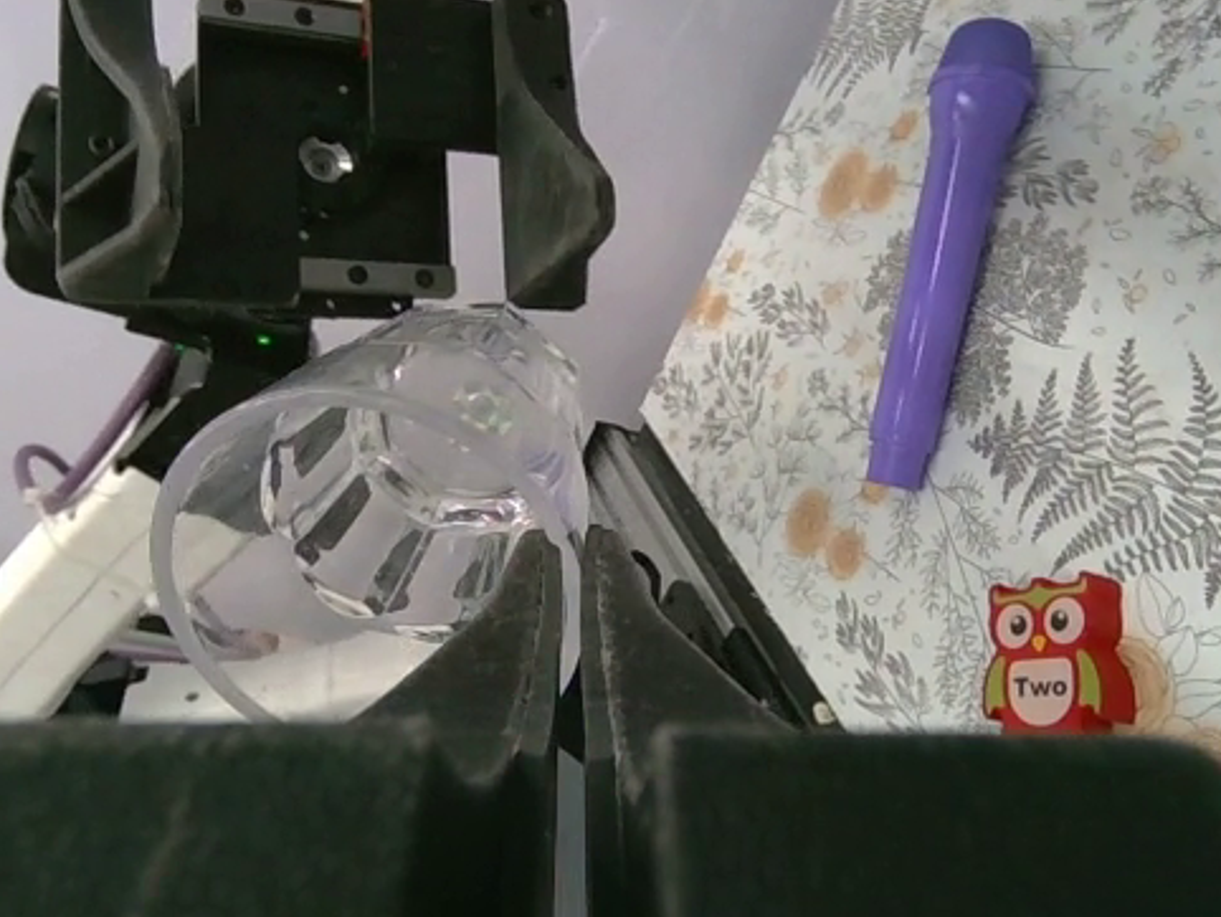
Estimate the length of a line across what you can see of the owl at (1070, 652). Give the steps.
Actual size ≈ 4.4 cm
Edge pixels: (996, 652), (1118, 652)
Size in the image = 1118 − 996 = 122 px
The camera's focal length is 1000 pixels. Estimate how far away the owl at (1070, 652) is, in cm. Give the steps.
Depth = focal length × actual size ÷ size in the image = 1000 × 4.4 ÷ 122 = 36.1 cm
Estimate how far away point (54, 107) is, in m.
0.322
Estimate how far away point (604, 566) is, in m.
0.121
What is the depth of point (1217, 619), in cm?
33.9
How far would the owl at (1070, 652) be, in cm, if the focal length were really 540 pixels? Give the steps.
Depth = focal length × actual size ÷ size in the image = 540 × 4.4 ÷ 122 = 19.5 cm
